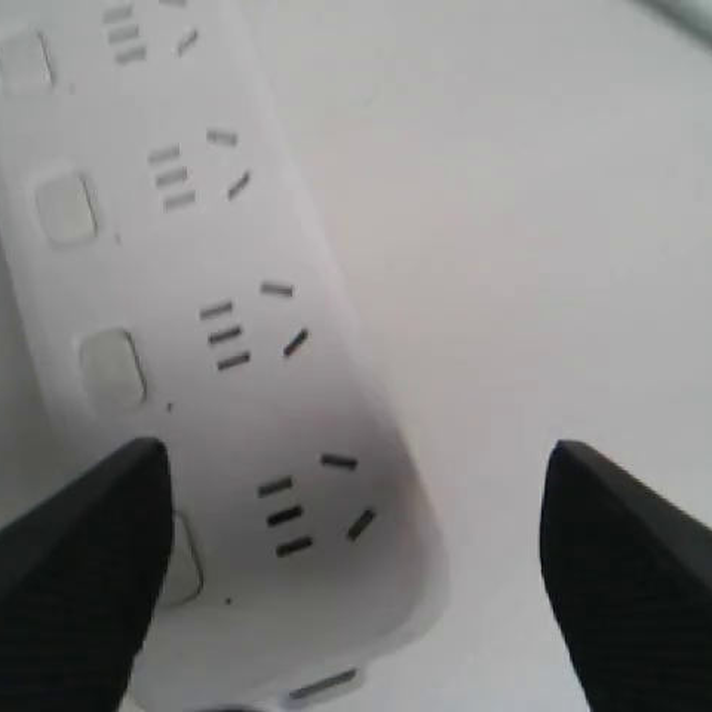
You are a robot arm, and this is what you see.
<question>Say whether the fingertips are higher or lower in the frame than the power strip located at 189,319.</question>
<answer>Lower</answer>
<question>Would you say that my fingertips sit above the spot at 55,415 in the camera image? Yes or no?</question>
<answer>No</answer>
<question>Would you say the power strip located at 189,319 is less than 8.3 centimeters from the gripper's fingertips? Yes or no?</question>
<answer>Yes</answer>
